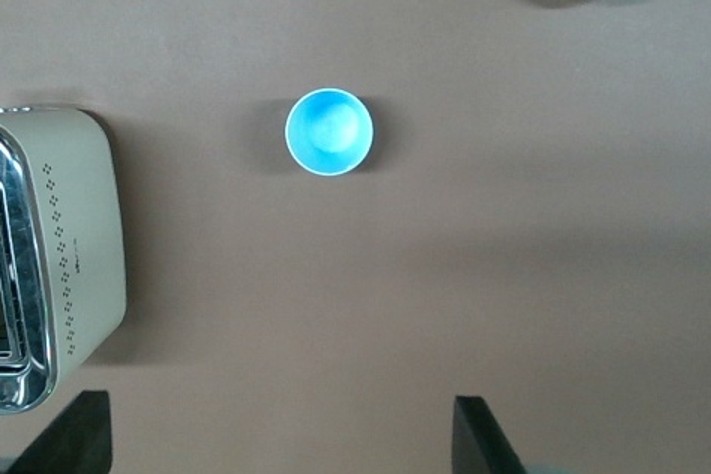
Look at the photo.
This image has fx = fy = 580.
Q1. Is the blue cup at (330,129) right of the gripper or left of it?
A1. right

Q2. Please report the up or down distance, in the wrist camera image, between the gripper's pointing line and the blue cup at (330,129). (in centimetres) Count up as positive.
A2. 10.3

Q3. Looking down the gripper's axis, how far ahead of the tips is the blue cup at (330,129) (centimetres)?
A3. 43.2

